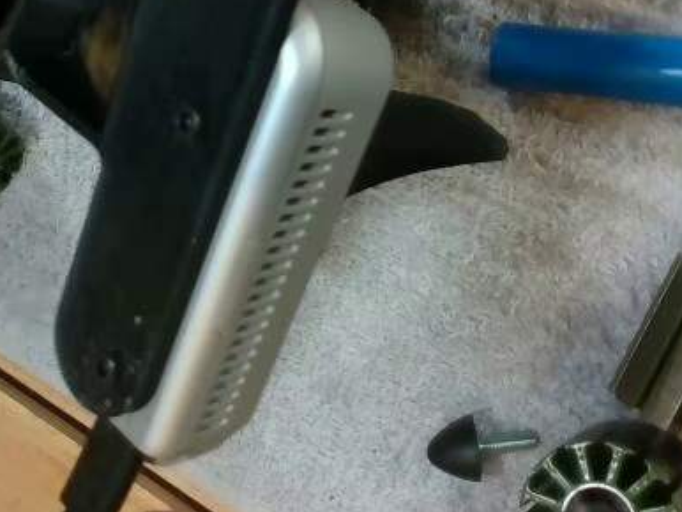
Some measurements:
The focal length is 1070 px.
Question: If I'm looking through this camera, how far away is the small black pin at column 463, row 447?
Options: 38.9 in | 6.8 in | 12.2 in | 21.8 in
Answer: 12.2 in

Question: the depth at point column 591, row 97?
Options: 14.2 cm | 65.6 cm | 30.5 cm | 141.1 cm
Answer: 30.5 cm

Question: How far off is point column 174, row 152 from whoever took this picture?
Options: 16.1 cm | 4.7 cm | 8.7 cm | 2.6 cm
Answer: 16.1 cm

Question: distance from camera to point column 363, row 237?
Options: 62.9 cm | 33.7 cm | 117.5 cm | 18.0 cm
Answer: 33.7 cm

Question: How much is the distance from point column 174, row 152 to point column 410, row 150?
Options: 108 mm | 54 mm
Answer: 108 mm

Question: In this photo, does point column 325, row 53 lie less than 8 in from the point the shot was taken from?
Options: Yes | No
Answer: Yes

